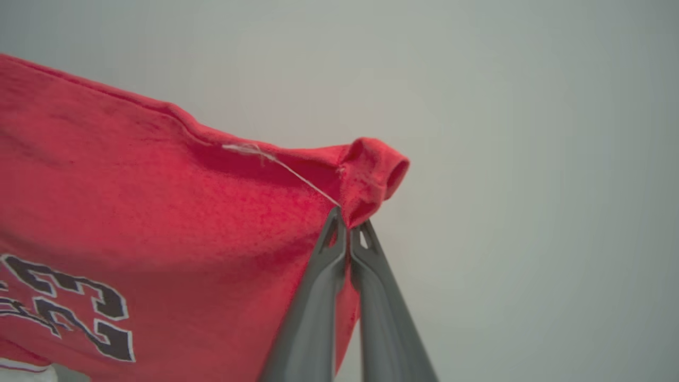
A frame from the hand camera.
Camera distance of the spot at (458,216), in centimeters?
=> 28.9 cm
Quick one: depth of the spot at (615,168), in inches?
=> 10.0 in
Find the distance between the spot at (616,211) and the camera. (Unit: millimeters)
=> 257 mm
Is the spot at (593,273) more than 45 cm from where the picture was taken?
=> no
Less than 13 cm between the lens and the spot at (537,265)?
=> no
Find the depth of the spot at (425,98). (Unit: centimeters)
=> 27.1 cm
